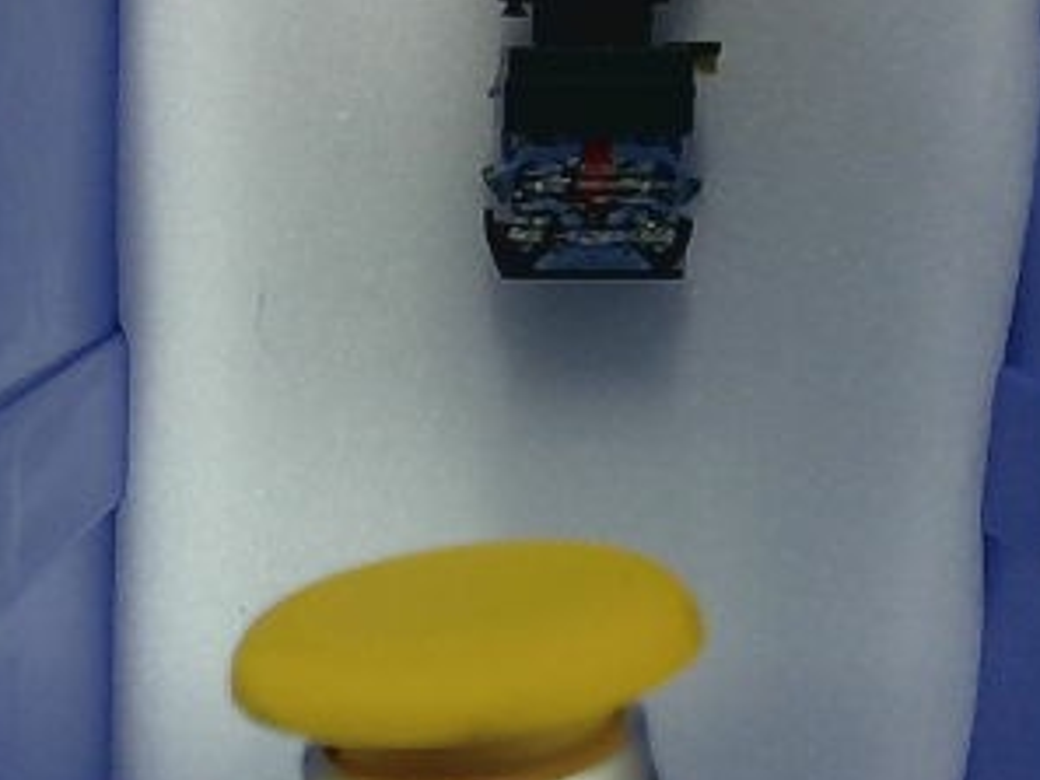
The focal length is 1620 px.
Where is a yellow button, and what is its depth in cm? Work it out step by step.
Pixel: (453, 648)
Edges: (231, 678), (699, 612)
Size in pixels = sqrt((699 - 231)^2 + (678 - 612)^2) = 473 px
Actual size: about 4.2 cm
Depth = focal length * actual size / size in pixels = 1620 * 4.2 / 473 = 14.4 cm
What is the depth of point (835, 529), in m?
0.319
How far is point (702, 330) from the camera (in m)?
0.313
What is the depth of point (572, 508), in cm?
31.9
